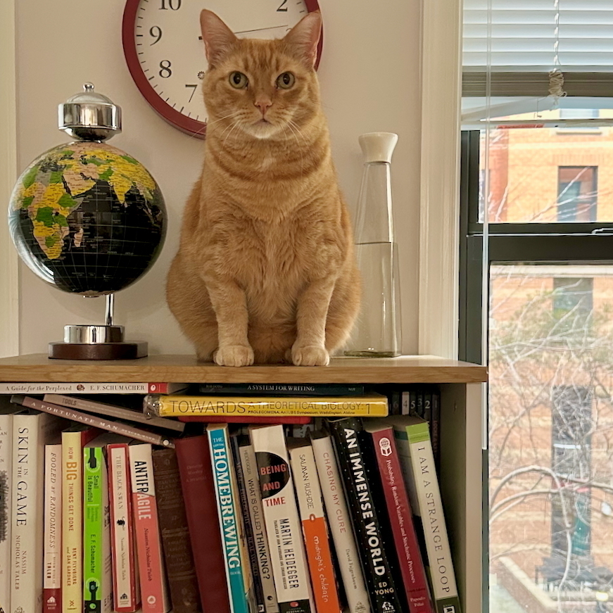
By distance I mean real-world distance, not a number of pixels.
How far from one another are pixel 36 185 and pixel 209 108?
267 millimetres

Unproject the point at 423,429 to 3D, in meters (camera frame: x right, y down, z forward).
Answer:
(0.16, 0.17, 1.02)

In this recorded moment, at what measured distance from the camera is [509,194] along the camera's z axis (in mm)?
1539

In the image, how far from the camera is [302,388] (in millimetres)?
1011

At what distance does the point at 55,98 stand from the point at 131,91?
134 mm

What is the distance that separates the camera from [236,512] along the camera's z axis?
0.98 metres

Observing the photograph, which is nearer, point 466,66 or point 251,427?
point 251,427

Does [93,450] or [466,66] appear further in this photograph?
[466,66]

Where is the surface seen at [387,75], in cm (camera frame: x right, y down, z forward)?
(14, -40, 138)

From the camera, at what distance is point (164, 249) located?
1.34 m

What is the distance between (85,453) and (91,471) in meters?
0.03

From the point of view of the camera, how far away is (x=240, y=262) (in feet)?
3.49

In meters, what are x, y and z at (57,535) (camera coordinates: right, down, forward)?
(-0.33, 0.30, 0.98)

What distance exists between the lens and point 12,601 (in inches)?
37.3

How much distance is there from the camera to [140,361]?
109cm

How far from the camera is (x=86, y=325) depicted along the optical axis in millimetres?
1133

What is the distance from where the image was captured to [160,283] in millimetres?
1340

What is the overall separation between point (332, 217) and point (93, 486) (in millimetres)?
496

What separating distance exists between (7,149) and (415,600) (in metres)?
0.98

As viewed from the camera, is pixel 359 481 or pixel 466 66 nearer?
pixel 359 481

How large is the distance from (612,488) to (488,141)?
72 cm
